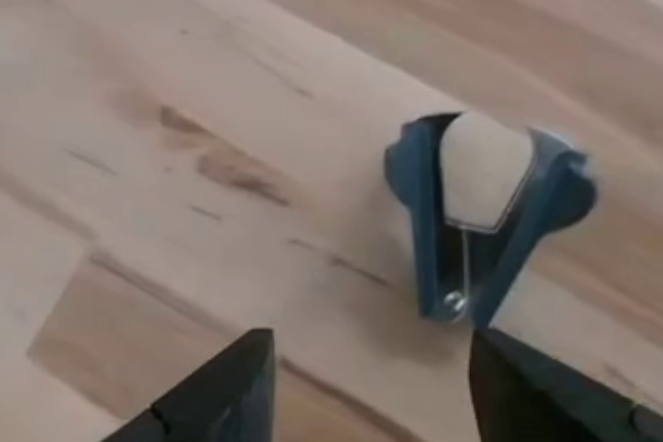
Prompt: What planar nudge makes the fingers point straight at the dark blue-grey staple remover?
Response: 37mm right, then 11mm up

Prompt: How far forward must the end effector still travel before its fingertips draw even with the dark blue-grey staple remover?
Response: 71mm

